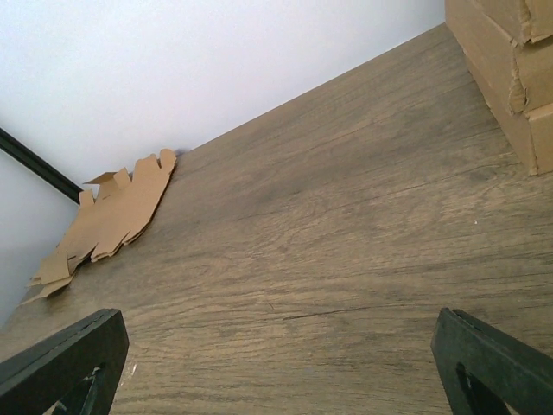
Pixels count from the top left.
<question>At what distance from the camera does the spot at pixel (x=309, y=79) appear?</question>
<answer>I'd estimate 0.583 meters.</answer>
<question>Relative to the spot at pixel (x=428, y=364), how far back does the spot at pixel (x=268, y=331) sit?</question>
<answer>Approximately 0.085 meters.</answer>
<question>Which lies at a shorter distance from the camera: the spot at pixel (x=93, y=328) or the spot at pixel (x=170, y=333)?</question>
<answer>The spot at pixel (x=93, y=328) is nearer the lens.</answer>
<question>Estimate the distance from the camera to the spot at pixel (x=247, y=388).</question>
<answer>About 0.263 meters from the camera.</answer>
<question>Tell me the distance between the camera and the spot at pixel (x=473, y=236).</question>
<answer>0.237 meters, roughly.</answer>
<question>What's the 3D distance the spot at pixel (x=428, y=364) to the spot at pixel (x=473, y=236)?</question>
<answer>Somewhere around 0.095 meters.</answer>
